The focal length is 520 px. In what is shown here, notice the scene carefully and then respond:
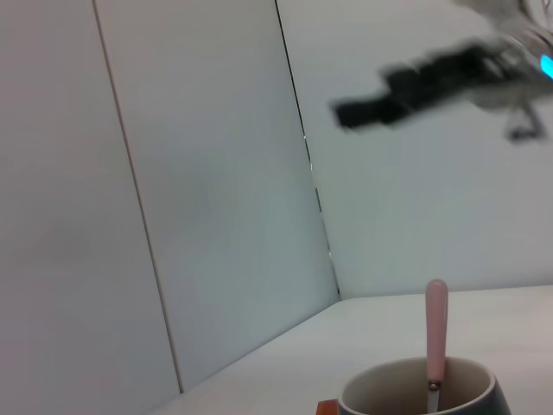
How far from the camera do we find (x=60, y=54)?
568 millimetres

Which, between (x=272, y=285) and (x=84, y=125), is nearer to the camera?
(x=84, y=125)

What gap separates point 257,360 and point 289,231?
239 millimetres

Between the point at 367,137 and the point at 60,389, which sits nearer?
the point at 60,389

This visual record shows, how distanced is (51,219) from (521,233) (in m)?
0.609

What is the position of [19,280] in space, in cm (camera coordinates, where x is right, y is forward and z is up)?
(-23.5, 49.7, -6.6)

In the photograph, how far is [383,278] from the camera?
0.888 m

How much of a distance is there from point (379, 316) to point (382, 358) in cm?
18.1

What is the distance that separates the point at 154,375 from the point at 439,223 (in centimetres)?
47.6

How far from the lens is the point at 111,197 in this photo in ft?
1.938

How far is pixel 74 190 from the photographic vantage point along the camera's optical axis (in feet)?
1.825

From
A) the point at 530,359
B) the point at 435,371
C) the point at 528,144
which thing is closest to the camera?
the point at 435,371

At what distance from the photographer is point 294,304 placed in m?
0.833

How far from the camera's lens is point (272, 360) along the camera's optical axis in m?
0.672

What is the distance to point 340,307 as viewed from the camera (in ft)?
2.896

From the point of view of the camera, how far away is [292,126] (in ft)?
2.985

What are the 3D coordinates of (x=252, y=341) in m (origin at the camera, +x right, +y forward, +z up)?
(-0.025, 0.742, -0.185)

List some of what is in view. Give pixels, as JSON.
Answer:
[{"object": "upright spoon handle", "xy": [435, 319]}]
